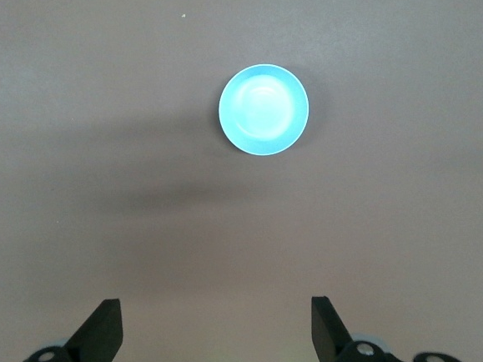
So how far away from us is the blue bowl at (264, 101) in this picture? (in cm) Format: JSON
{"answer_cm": 46.3}

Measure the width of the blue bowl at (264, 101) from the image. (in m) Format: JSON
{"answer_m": 0.123}

